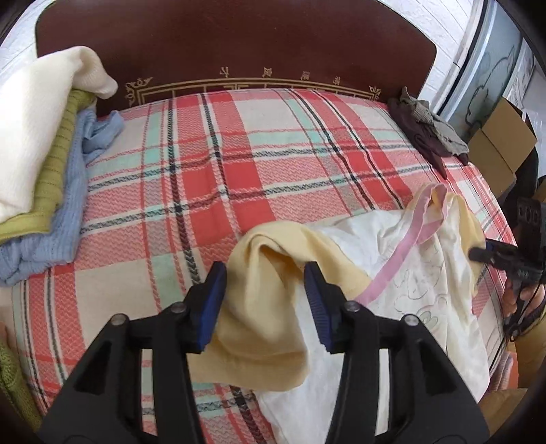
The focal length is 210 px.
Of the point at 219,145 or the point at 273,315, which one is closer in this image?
the point at 273,315

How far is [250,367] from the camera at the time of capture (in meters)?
0.10

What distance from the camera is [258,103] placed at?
10.74 inches

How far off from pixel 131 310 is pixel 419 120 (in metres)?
0.52

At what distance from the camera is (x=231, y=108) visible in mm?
258

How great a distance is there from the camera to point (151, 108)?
24.4cm

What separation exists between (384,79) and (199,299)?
539mm

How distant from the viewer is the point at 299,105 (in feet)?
0.94

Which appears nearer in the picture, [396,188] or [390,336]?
[390,336]

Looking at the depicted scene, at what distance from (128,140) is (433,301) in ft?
1.27

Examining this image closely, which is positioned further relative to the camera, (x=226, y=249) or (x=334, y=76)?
(x=334, y=76)

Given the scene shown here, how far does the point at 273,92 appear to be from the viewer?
300 millimetres

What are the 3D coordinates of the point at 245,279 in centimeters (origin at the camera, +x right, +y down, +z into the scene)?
(-1.1, 3.5, 11.4)

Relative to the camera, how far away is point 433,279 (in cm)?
16.4

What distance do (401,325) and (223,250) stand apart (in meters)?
0.13

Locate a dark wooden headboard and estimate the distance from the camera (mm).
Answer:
[239, 40], 235 mm

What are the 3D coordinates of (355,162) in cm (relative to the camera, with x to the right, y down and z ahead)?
(11.4, -6.9, 24.2)

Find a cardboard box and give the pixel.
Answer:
(502, 143)

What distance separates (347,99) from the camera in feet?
1.10
